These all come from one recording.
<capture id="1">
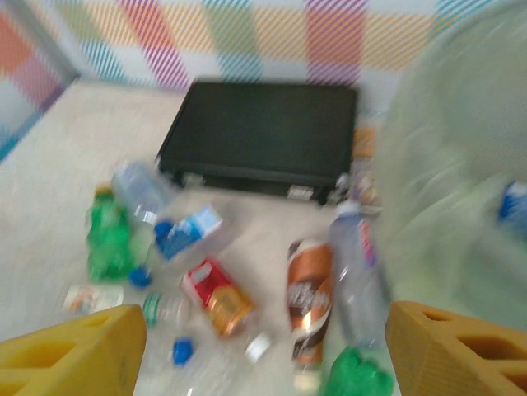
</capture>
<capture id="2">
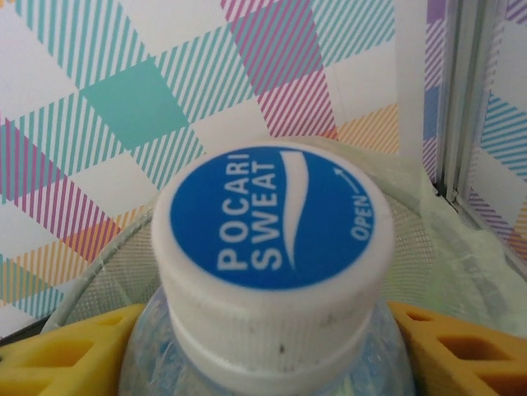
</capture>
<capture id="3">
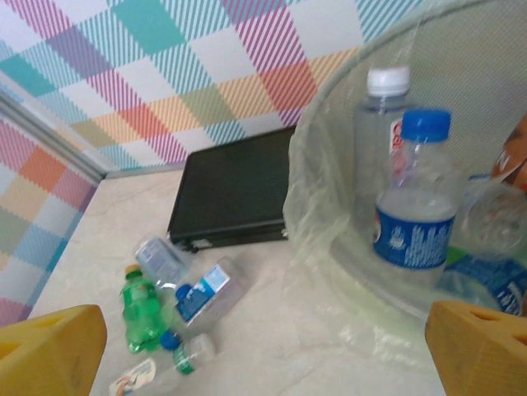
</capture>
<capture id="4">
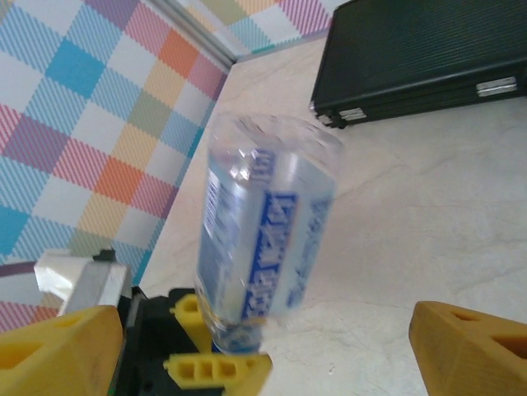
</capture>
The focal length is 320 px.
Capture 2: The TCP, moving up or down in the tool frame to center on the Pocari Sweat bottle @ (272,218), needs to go 4 cm up.
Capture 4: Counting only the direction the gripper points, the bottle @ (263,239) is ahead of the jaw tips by 6 cm.
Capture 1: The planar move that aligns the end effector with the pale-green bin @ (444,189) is 9 cm to the right and 1 cm up.
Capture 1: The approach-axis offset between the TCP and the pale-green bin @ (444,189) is 7 cm.
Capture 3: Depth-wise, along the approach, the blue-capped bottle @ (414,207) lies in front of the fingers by 14 cm.
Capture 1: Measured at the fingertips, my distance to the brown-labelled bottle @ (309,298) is 29 cm.
